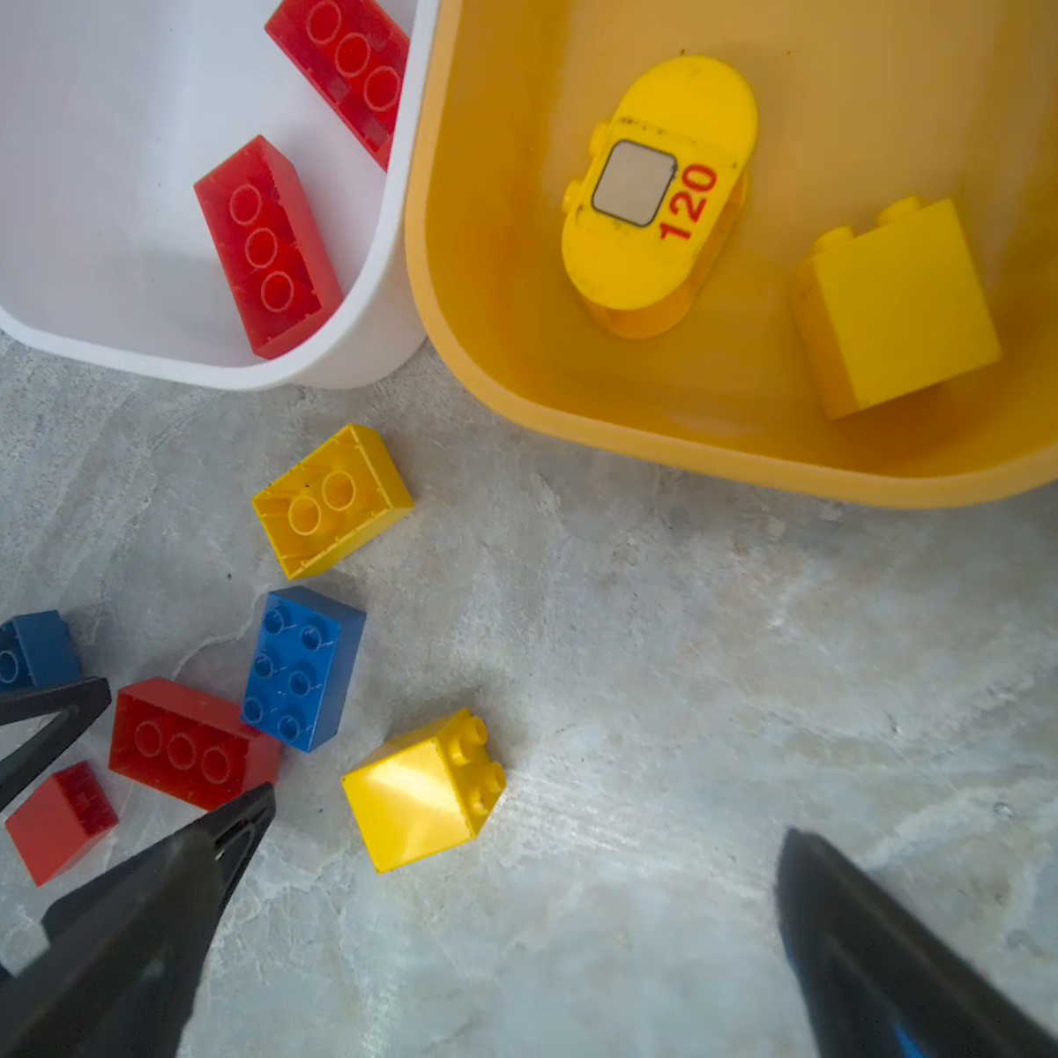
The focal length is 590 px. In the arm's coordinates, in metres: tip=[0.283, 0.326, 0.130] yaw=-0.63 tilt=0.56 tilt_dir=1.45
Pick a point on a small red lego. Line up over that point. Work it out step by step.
Small red lego: at (63, 820)
Spot straight below the gripper: (591, 690)
Gap right in the picture: about -0.224 m
Gap up in the picture: about -0.063 m
Picture right, in the arm's axes = (cos(yaw), sin(yaw)) = (cos(-0.63), sin(-0.63)) = (0.808, -0.589)
Picture up, in the arm's axes = (-sin(yaw), cos(yaw)) = (0.589, 0.808)
Move = gap right * picture right + gap up * picture up = -0.224 * (0.808, -0.589) + (-0.063) * (0.589, 0.808) = (-0.218, 0.081) m
Goal = tip + move = (0.283, 0.326) + (-0.218, 0.081) = (0.065, 0.407) m
Distance to move = sqrt((-0.218)^2 + 0.081^2) = 0.233 m
Lined up before the move (within 0.02 m)? 0.233 >= 0.02, so no
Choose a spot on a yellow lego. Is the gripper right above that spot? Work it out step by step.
Yellow lego: at (896, 307)
Spot straight below the gripper: (591, 690)
Gap right in the picture: about 0.080 m
Gap up in the picture: about 0.102 m
Picture right, in the arm's axes = (cos(yaw), sin(yaw)) = (cos(-0.63), sin(-0.63)) = (0.808, -0.589)
Picture up, in the arm's axes = (-sin(yaw), cos(yaw)) = (0.589, 0.808)
Move = gap right * picture right + gap up * picture up = 0.080 * (0.808, -0.589) + 0.102 * (0.589, 0.808) = (0.125, 0.035) m
Goal = tip + move = (0.283, 0.326) + (0.125, 0.035) = (0.408, 0.361) m
Distance to move = sqrt(0.125^2 + 0.035^2) = 0.130 m
Lined up (within 0.02 m)? 0.130 >= 0.02, so no
